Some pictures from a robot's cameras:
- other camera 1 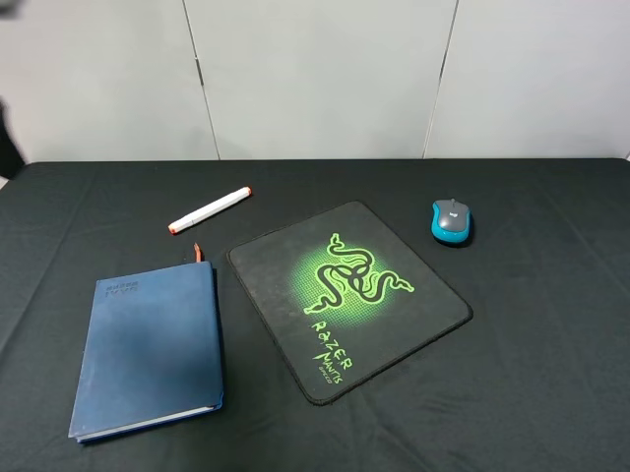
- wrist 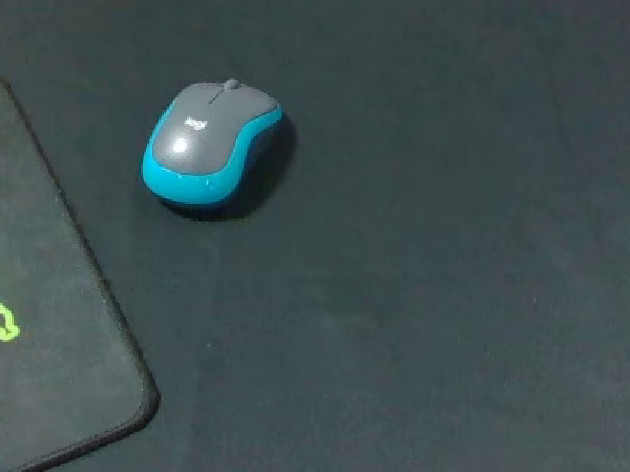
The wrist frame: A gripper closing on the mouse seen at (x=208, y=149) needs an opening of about 2 inches.
